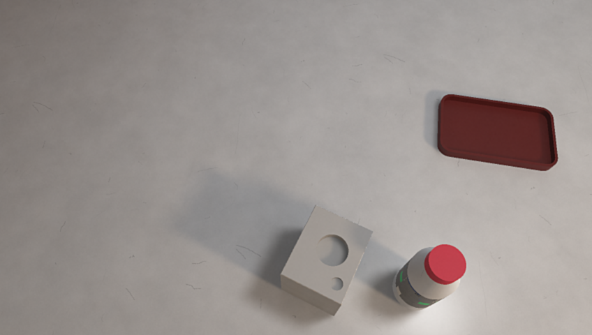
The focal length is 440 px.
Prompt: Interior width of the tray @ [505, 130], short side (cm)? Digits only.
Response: 8

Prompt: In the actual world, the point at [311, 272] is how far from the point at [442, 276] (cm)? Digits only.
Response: 11

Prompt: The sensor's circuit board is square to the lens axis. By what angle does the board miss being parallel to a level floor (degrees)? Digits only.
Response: 26

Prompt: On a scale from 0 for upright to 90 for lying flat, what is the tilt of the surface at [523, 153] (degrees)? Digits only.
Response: 90

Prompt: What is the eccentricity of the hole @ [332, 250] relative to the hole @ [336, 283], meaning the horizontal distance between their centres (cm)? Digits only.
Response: 3

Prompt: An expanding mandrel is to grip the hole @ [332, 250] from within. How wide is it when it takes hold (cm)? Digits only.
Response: 3

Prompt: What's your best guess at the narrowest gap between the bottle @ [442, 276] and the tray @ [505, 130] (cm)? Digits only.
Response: 14

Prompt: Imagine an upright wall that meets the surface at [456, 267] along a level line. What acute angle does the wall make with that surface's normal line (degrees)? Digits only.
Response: 0

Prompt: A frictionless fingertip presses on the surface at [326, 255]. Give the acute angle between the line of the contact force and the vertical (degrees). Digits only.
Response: 0

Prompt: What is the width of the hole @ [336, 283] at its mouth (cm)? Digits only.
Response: 1

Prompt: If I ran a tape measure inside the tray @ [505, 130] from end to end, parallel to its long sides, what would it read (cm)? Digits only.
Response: 13

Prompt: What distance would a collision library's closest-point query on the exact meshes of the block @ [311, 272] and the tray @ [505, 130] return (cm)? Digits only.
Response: 16

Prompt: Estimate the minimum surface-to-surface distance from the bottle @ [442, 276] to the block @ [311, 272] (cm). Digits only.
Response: 4

